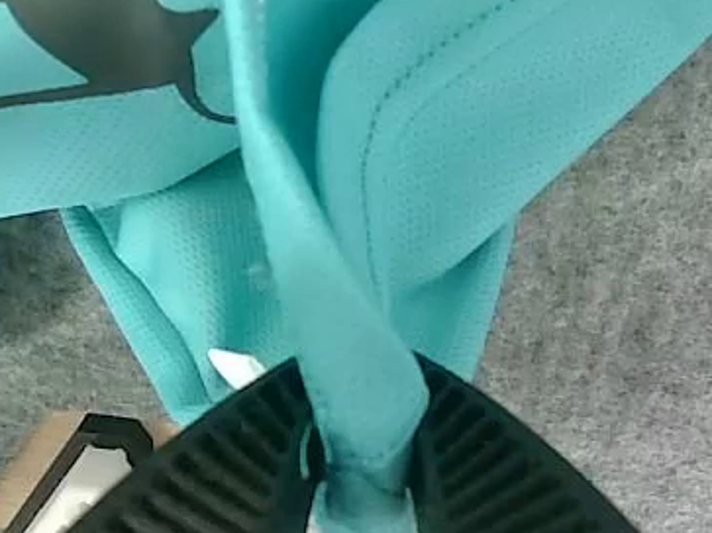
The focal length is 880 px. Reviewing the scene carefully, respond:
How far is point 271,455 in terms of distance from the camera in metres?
0.107

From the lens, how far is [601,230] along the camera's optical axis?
0.617 ft

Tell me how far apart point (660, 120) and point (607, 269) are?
3.7cm

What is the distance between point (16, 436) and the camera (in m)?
0.241

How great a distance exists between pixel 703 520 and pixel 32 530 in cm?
17.6

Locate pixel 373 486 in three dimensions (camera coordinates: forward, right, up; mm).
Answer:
(123, 3, -30)

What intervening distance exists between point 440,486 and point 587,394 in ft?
0.387

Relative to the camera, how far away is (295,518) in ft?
0.352

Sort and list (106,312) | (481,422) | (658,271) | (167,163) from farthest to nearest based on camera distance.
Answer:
(106,312) → (658,271) → (167,163) → (481,422)

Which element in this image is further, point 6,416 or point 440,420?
point 6,416

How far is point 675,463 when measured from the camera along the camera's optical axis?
0.220 metres

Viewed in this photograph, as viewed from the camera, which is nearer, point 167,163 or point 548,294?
point 167,163

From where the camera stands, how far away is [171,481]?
0.100m

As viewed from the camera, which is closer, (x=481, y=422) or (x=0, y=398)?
(x=481, y=422)

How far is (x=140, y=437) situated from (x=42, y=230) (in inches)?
2.47

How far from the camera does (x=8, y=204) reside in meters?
0.172

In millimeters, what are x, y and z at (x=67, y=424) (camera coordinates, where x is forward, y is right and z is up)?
(240, -74, -41)

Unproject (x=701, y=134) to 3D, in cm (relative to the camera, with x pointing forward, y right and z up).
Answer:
(17.3, 7.0, 2.7)

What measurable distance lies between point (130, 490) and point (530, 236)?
116mm

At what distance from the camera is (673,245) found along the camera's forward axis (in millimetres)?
188

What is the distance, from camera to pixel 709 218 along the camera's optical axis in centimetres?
18.3

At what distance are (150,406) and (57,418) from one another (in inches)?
1.05

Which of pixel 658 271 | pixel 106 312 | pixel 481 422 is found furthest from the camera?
pixel 106 312
